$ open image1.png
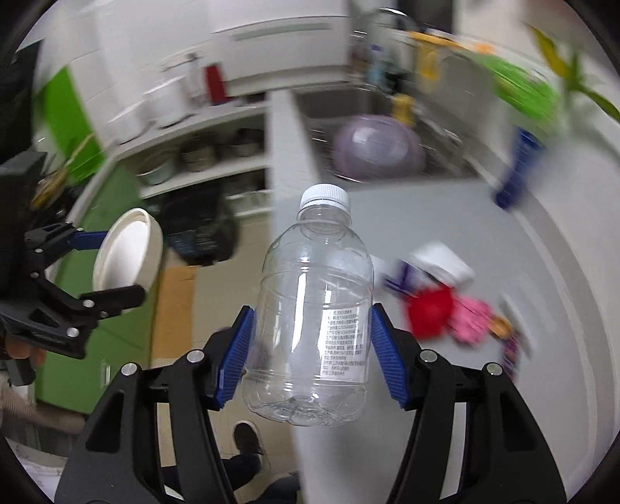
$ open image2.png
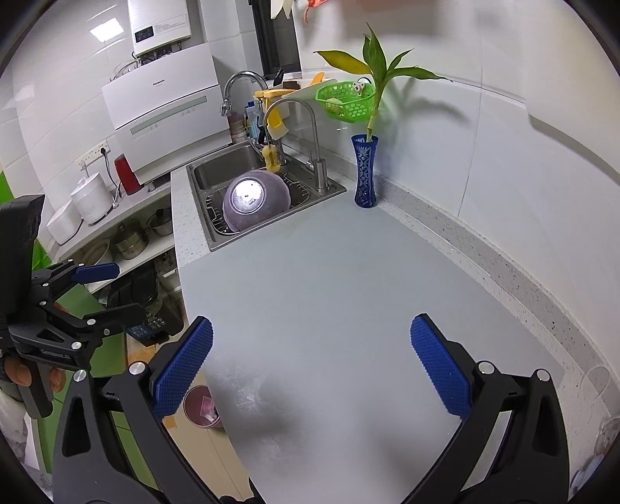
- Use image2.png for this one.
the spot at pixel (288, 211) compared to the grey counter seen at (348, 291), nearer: the grey counter seen at (348, 291)
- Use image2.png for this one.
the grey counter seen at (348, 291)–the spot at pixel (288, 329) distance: 4.9 in
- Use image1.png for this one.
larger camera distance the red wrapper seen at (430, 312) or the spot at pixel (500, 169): the spot at pixel (500, 169)
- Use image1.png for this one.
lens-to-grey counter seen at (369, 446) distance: 7.6 in
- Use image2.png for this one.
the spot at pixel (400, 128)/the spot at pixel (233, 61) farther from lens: the spot at pixel (233, 61)
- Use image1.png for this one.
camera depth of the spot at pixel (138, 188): 45.6 in
